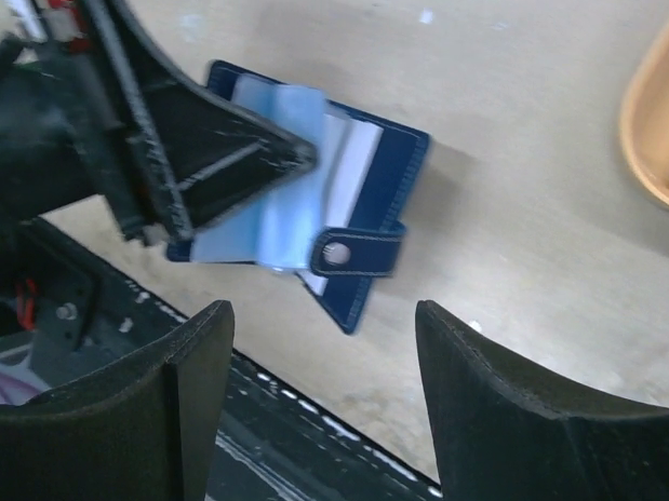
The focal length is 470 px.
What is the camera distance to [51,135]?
6.74 inches

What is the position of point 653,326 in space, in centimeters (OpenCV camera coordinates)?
(15.2, 3.6, 22.3)

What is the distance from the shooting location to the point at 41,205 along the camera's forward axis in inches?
7.28

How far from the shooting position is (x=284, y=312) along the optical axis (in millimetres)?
300

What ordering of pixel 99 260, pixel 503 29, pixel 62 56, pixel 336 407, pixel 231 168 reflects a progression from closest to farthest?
pixel 62 56 < pixel 231 168 < pixel 503 29 < pixel 336 407 < pixel 99 260

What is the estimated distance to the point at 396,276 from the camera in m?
0.268

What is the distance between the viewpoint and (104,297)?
356 millimetres

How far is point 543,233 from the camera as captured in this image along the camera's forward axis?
23.6cm

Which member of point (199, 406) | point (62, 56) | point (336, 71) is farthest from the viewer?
point (336, 71)

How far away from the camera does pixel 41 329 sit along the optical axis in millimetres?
379

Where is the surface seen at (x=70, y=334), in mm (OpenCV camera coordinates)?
(-212, 67, 370)

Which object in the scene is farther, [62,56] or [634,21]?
[634,21]

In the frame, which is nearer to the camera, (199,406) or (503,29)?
(199,406)

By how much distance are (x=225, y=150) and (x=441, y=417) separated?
143 millimetres

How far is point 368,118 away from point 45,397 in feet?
0.636

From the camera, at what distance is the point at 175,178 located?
195mm

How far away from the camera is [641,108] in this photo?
20.8cm

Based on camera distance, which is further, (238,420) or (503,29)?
(238,420)

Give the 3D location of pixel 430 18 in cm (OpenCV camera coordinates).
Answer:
(4.9, -11.8, 24.2)

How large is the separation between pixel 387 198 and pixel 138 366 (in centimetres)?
15.1

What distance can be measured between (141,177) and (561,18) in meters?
0.201

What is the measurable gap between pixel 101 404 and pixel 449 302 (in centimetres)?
21.5
